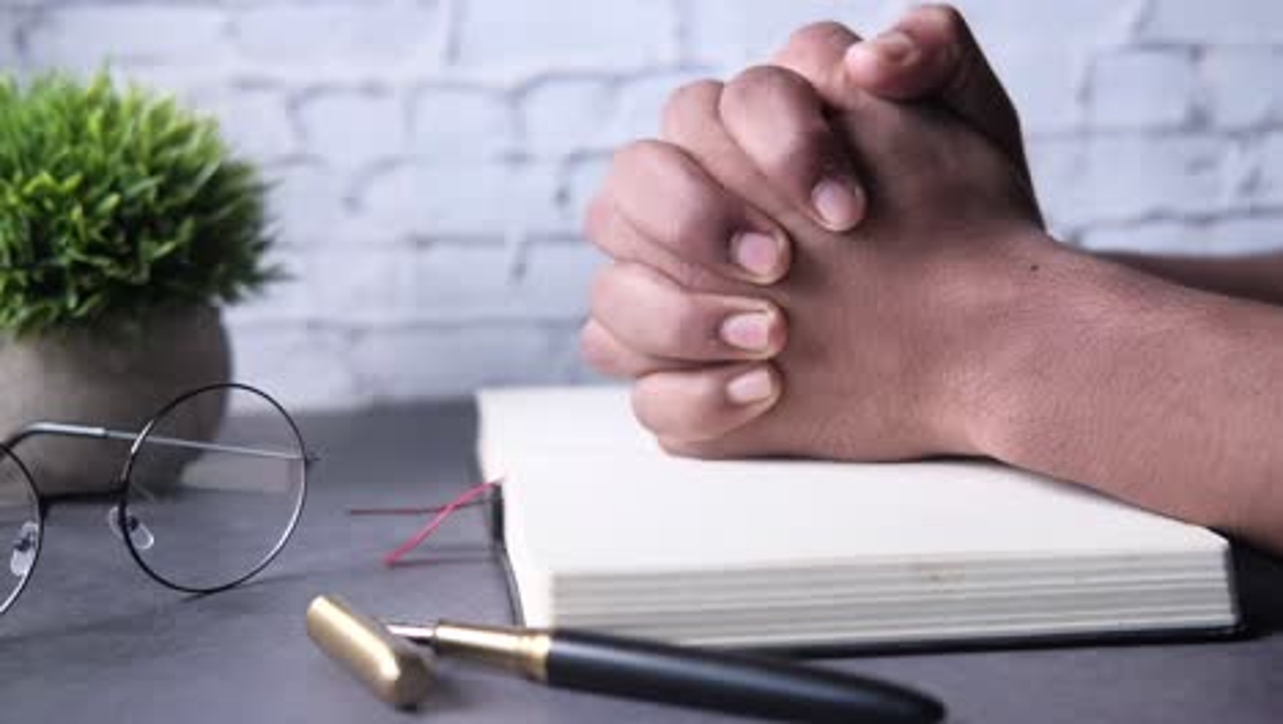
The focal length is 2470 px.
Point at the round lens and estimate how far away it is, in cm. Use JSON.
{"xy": [212, 489], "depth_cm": 66.7}
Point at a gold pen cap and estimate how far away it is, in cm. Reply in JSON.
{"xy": [371, 651], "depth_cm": 49.2}
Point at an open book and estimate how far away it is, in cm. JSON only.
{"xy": [821, 541], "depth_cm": 51.2}
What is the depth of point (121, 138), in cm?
67.9
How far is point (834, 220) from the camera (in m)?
0.580
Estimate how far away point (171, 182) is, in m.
0.689
